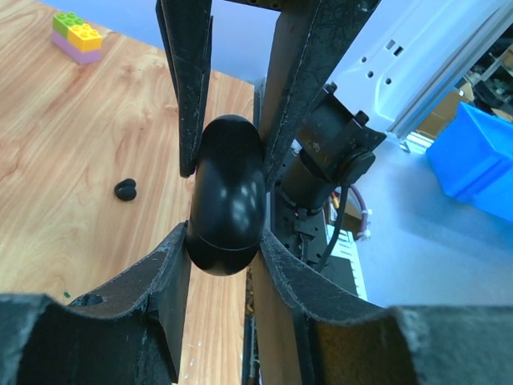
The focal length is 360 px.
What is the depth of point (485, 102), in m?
4.14
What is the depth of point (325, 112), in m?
0.37
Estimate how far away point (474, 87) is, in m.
4.37
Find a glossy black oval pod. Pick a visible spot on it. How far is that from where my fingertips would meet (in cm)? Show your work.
Where the fingertips would meet: at (222, 230), depth ≈ 14.9 cm
Glossy black oval pod: at (226, 185), depth ≈ 11.4 cm
Ahead = object depth − fingertip depth = 11.4 − 14.9 = -3.5 cm
Right of the fingertips ≈ 0.2 cm
Down from the fingertips ≈ -1.8 cm
Straight-line distance = √(ahead² + right² + down²) = √((-3.5)² + 0.2² + (-1.8)²) = 3.9 cm
